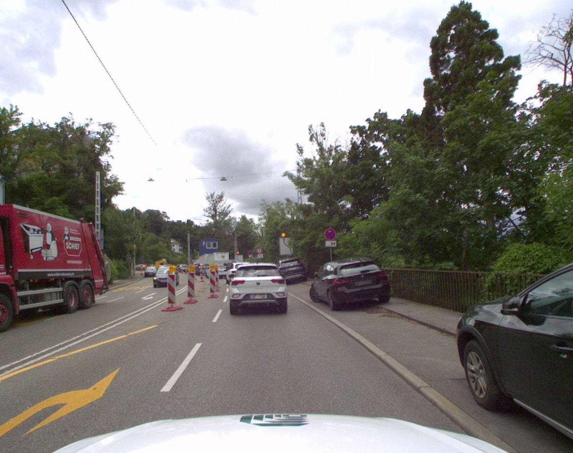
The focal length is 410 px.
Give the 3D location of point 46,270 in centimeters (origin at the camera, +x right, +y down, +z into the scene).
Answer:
(-789, 145, 1304)

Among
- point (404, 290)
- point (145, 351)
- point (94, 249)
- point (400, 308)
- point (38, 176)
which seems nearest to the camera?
point (145, 351)

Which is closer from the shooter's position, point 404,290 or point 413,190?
point 404,290

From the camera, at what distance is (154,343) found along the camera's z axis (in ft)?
26.1

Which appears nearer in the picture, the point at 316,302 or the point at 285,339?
the point at 285,339

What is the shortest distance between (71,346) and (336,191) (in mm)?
28395

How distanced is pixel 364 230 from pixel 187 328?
419 inches

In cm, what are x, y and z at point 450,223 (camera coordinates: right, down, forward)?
(593, -9, 1526)

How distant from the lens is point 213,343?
774 centimetres

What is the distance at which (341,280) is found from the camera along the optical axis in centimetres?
1186

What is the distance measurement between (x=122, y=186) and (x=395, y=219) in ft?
157

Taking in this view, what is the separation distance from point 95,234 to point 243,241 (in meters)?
55.0

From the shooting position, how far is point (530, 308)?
3.28 m

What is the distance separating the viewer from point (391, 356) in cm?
609

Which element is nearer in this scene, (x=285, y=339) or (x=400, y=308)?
(x=285, y=339)

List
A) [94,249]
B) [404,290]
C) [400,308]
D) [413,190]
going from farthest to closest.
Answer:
[94,249] → [413,190] → [404,290] → [400,308]

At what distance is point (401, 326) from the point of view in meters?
8.62

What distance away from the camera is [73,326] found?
36.0 feet

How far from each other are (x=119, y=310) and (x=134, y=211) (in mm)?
48937

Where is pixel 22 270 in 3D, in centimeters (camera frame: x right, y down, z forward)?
(-792, 132, 1188)

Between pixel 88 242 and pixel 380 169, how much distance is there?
769 inches

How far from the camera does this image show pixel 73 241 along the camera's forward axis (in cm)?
1522

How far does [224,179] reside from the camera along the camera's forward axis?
34.0 metres
